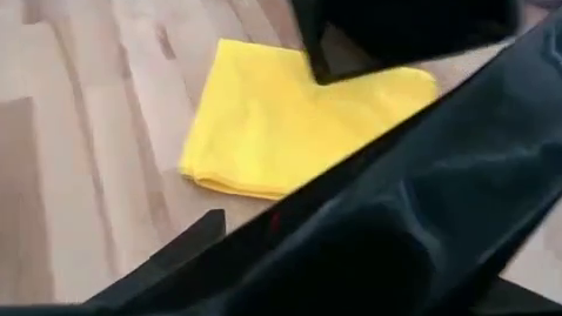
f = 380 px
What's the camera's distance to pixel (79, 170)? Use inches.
It's about 10.9 inches away.
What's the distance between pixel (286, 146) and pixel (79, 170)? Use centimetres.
Approximately 15.6 centimetres.
